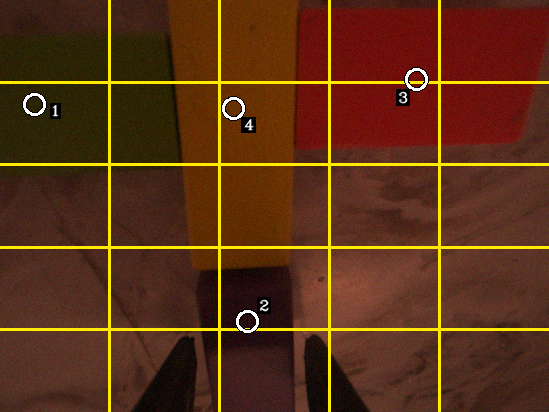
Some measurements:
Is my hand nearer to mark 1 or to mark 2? mark 2
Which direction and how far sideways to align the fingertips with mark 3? 3.9cm to the right
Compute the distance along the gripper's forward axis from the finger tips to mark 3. ~0.8cm
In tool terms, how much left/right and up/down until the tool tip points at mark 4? 0.4cm to the left / 7.5cm up
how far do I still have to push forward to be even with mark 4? ~0.5cm
